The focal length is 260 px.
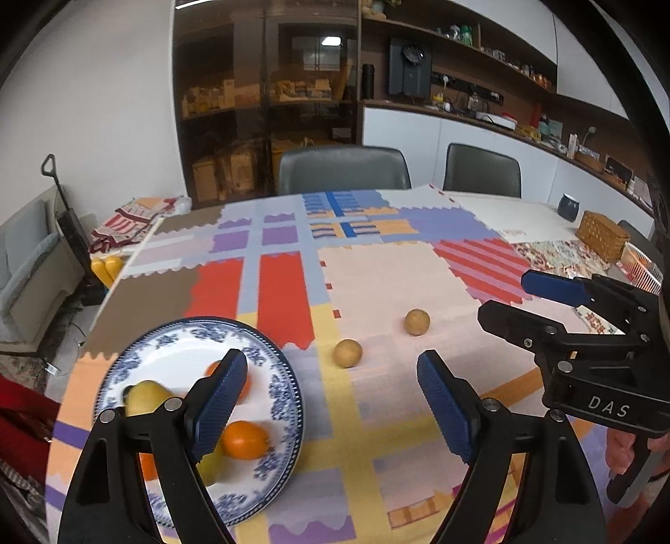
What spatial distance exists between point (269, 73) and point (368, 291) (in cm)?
108.0

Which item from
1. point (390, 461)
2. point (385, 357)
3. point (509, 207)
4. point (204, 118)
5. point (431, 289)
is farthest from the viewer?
point (204, 118)

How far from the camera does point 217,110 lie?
0.891 m

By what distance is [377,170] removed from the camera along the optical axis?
649 millimetres

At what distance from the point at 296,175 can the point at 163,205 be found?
0.998 m

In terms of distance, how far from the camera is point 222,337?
0.244m

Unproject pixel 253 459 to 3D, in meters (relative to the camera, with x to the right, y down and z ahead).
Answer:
(-0.057, 0.126, 0.149)

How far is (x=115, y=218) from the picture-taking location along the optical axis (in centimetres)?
101.9

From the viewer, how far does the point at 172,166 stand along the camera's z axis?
119.0cm

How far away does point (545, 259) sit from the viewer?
0.400 meters

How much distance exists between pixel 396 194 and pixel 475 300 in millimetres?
391

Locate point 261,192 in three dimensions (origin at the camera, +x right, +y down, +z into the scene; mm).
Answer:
(-364, -472, 1227)

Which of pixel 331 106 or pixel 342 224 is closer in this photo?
pixel 342 224

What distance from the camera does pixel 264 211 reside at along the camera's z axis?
513 millimetres

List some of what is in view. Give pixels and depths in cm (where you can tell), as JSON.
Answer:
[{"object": "patchwork cloth", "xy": [377, 268], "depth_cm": 35.8}, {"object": "dark jar", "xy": [568, 206]}, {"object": "blue-and-white plate", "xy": [280, 389], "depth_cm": 20.2}, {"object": "white wire basket", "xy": [640, 268]}, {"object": "wicker basket", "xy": [603, 234]}]

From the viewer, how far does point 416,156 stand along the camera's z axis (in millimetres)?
1064

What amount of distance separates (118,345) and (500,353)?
0.453m

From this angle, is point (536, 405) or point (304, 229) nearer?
point (536, 405)
